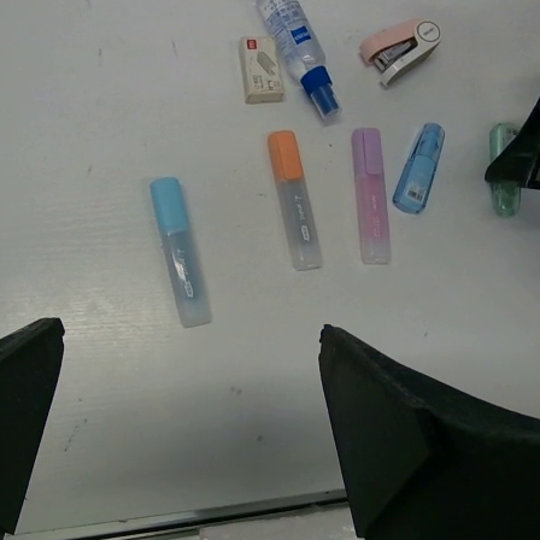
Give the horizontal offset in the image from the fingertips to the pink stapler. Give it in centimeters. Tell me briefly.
17.0 cm to the right or so.
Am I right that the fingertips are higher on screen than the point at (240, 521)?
Yes.
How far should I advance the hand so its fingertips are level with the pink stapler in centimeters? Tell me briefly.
33.6 cm.
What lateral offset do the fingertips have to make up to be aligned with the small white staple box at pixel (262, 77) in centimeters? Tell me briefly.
Estimate: 4.9 cm to the right.
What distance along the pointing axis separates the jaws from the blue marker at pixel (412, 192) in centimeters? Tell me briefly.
22.8 cm in the pointing direction.
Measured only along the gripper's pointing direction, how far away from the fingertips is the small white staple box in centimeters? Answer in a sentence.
That'd be 30.2 cm.
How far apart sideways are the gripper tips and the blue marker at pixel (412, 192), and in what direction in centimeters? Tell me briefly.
17.6 cm to the right.
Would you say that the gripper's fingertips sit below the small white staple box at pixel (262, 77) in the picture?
Yes.
